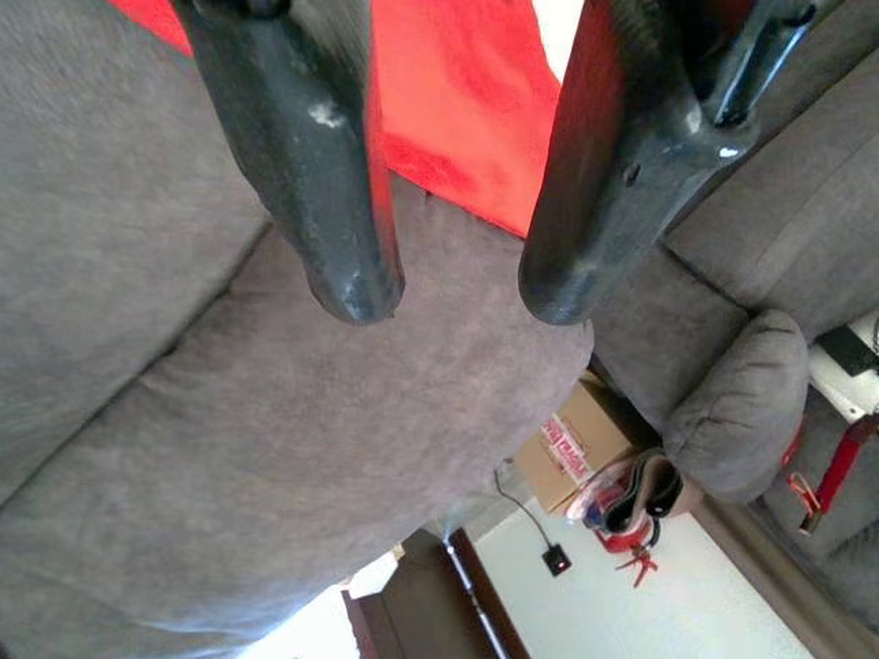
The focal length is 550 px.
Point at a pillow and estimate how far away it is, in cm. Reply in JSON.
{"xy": [728, 435], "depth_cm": 83.9}
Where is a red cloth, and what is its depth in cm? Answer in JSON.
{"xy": [469, 92], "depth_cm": 28.7}
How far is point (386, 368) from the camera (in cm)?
35.7
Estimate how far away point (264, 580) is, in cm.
43.8
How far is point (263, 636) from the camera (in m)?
0.54
